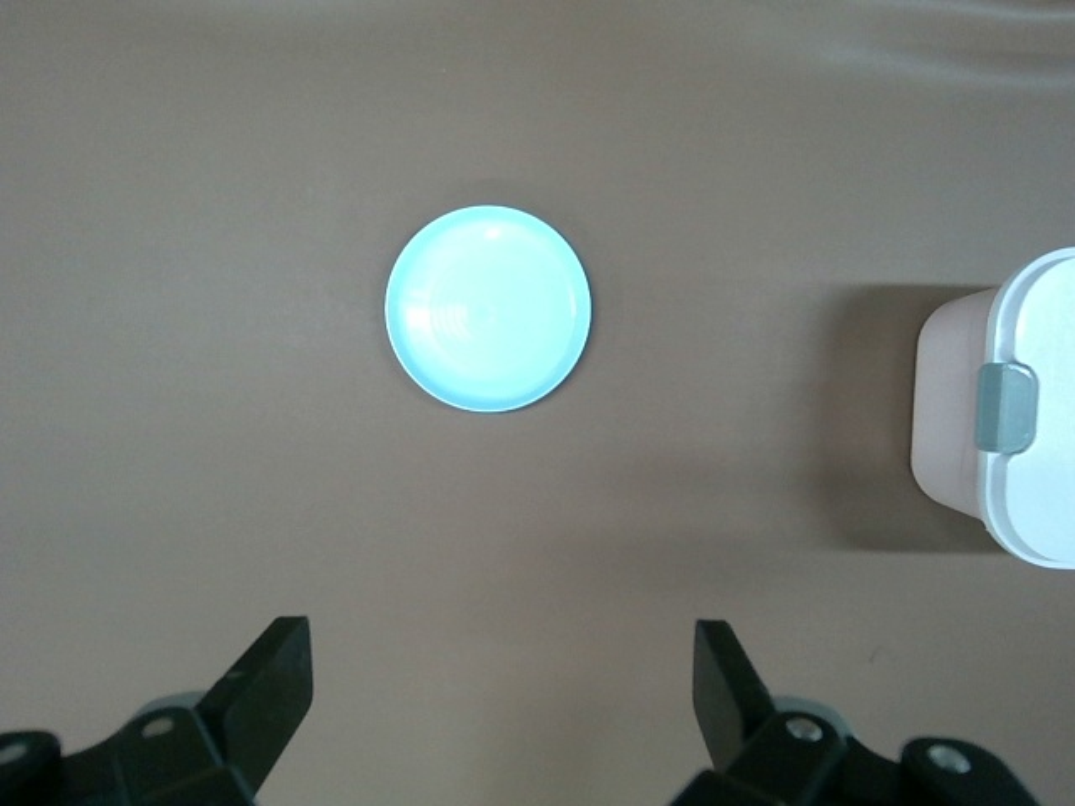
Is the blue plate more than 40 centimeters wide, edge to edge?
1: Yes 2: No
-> 2
